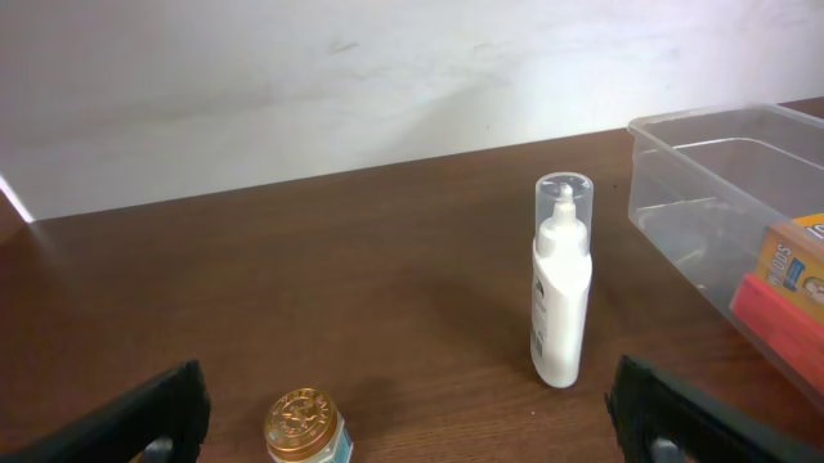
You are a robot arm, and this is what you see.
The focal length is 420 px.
Between the container at pixel (728, 161) and the jar at pixel (307, 436), the end effector is closest to the jar.
Lining my fingers up with the bottle at pixel (561, 261) takes a sideways move of 3.2 in right.
The approach-axis offset between the TCP and the bottle at pixel (561, 261) is 4.9 in.
